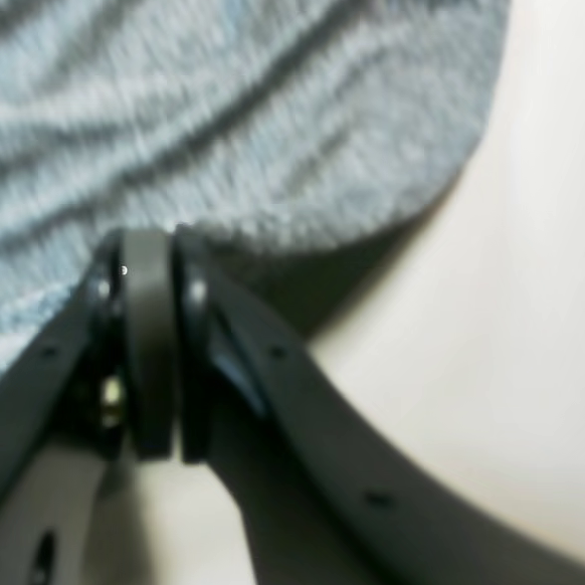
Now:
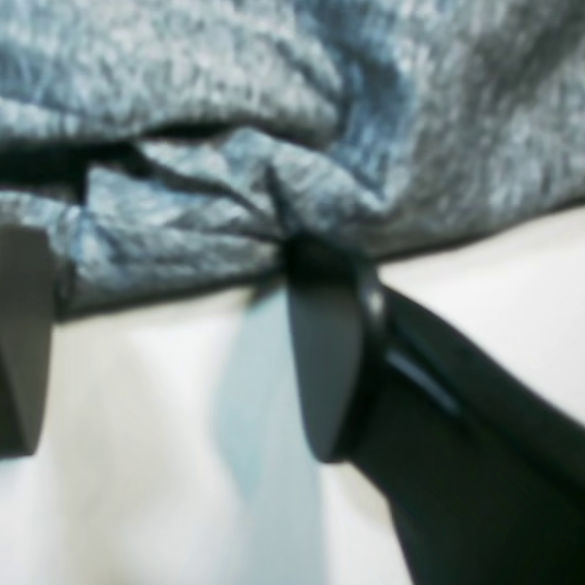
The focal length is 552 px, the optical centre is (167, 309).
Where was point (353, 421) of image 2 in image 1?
on the gripper
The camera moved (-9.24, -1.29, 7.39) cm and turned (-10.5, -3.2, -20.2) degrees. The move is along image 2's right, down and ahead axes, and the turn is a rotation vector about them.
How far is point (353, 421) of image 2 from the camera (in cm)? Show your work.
Match in image 1: it moves with the camera, so can't triangulate
Depth ≈ 8.4 cm
